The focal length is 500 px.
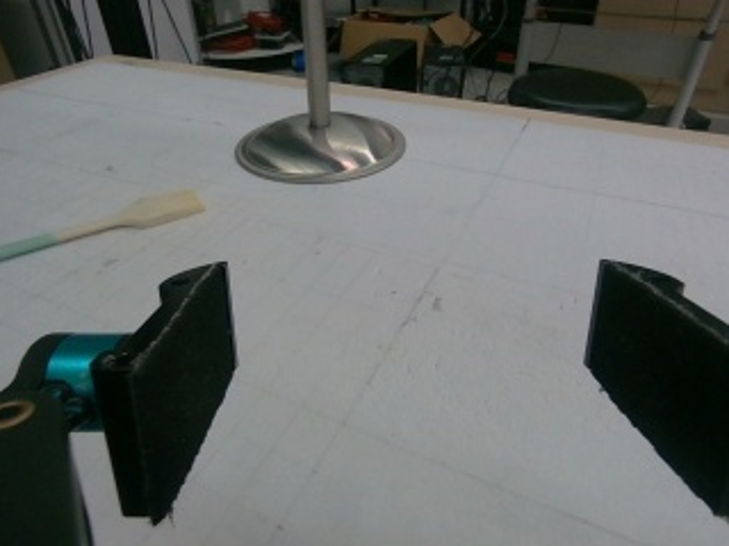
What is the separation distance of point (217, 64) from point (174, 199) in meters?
2.847

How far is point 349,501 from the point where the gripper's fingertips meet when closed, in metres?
0.102

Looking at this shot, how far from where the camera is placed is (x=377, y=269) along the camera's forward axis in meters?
0.290

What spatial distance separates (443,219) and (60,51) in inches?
87.24

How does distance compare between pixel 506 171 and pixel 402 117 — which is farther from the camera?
pixel 402 117

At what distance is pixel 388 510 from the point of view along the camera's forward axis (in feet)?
0.578

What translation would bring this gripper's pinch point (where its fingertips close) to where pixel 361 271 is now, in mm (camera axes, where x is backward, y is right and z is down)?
(-176, -10, -7)

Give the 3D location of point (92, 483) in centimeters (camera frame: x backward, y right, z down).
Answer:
(-18.6, -10.3, 8.0)

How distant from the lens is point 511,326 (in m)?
0.250

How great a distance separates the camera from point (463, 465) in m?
0.190

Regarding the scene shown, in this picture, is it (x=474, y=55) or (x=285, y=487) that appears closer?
(x=285, y=487)

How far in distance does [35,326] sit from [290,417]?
0.153 m

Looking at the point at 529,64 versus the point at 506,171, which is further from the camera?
the point at 529,64

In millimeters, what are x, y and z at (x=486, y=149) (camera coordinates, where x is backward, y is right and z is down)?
(-423, 104, -106)

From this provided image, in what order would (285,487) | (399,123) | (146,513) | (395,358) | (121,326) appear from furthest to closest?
(399,123)
(121,326)
(395,358)
(285,487)
(146,513)

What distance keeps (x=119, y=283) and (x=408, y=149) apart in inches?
10.06

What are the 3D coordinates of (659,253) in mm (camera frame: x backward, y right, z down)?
(-297, 177, -12)

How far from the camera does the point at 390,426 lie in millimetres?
204

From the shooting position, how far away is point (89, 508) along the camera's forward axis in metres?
0.176

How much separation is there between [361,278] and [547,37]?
1.885m

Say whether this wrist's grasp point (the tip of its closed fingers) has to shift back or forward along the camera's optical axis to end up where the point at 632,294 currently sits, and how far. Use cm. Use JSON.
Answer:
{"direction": "back", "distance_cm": 2.4}

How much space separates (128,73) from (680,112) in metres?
1.829

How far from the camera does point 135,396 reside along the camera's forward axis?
2.44 inches

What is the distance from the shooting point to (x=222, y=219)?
33.9 cm

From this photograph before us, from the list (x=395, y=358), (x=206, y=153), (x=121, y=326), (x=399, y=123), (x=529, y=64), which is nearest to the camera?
(x=395, y=358)

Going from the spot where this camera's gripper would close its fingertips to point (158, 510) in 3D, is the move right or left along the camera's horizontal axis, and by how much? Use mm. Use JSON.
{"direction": "left", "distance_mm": 36}

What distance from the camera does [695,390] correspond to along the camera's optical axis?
73 millimetres
